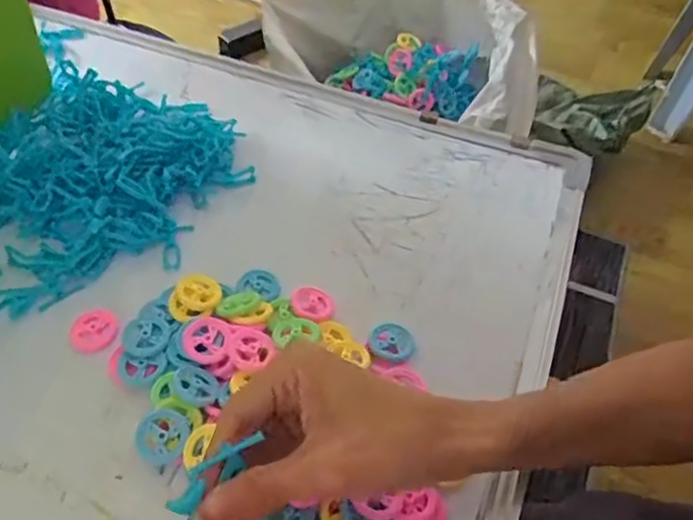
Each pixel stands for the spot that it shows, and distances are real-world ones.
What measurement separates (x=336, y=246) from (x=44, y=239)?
0.211 m

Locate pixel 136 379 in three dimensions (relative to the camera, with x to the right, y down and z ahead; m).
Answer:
(-0.128, 0.072, 0.376)

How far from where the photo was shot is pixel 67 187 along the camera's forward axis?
0.456 metres

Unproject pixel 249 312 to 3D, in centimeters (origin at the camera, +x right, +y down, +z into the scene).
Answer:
(-6.2, 3.3, 40.1)

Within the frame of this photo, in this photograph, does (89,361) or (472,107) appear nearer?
(89,361)

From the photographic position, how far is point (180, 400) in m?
0.359

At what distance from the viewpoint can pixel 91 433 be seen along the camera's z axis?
358 millimetres

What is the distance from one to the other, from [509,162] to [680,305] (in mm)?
724

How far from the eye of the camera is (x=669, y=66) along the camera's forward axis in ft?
5.009

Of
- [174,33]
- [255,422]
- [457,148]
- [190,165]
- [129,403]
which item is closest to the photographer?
[255,422]

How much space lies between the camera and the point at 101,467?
346 mm

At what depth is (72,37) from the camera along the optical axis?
2.048 feet

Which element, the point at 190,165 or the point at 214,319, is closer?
the point at 214,319

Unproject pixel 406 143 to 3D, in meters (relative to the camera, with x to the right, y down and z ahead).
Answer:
(0.052, -0.102, 0.554)

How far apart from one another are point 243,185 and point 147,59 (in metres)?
0.215

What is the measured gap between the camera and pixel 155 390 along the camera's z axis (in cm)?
37.0

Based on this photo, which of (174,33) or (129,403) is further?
(174,33)

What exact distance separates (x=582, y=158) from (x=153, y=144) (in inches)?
14.03

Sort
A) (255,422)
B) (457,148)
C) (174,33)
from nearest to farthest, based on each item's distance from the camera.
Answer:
(255,422), (457,148), (174,33)

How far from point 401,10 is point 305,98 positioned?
0.314 m

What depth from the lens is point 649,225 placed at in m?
1.227

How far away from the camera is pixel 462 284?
1.507 ft

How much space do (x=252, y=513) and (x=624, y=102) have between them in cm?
122.1
